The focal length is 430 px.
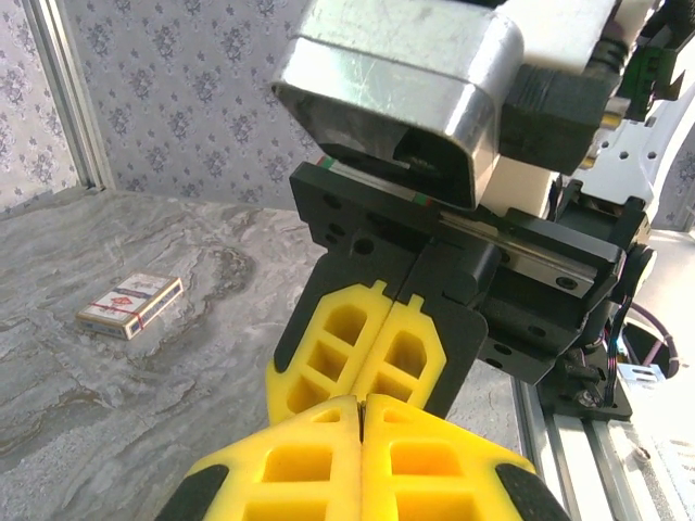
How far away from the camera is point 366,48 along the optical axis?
0.074 metres

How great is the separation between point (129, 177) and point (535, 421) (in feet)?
2.608

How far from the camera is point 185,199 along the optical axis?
2.268 feet

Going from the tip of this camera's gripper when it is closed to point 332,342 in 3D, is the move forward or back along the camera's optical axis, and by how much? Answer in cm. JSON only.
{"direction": "forward", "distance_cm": 2.5}

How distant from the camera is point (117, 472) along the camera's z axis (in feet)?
0.958

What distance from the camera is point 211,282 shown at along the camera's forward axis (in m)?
0.493

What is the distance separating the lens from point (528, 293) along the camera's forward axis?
0.134 metres

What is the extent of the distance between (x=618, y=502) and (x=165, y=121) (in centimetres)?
79.0

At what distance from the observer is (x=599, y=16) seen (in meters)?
0.067

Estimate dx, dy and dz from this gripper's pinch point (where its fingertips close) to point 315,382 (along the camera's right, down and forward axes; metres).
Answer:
(-0.011, -0.002, 0.023)

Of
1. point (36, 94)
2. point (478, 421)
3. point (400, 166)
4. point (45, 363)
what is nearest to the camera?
point (400, 166)

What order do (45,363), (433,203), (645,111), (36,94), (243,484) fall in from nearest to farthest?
(243,484) → (433,203) → (645,111) → (45,363) → (36,94)

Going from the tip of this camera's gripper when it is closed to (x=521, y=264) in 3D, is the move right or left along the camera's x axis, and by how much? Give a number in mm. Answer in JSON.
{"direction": "right", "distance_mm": 49}

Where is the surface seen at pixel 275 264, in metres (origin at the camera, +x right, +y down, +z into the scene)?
(-0.096, 0.004, 0.530)

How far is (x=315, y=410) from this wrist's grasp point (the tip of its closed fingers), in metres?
0.015

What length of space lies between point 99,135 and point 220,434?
68.4cm

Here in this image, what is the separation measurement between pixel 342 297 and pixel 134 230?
1.865 ft

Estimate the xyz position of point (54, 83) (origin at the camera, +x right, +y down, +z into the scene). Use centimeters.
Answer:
(-49.9, -29.9, 70.6)

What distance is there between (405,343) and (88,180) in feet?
2.844

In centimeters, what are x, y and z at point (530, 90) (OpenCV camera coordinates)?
(2.9, -2.8, 7.0)

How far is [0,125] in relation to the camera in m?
0.634

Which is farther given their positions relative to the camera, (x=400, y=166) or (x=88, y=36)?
(x=88, y=36)

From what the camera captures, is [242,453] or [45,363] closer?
[242,453]

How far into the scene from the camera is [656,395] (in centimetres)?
36.5

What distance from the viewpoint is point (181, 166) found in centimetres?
77.5

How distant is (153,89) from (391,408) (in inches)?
30.80
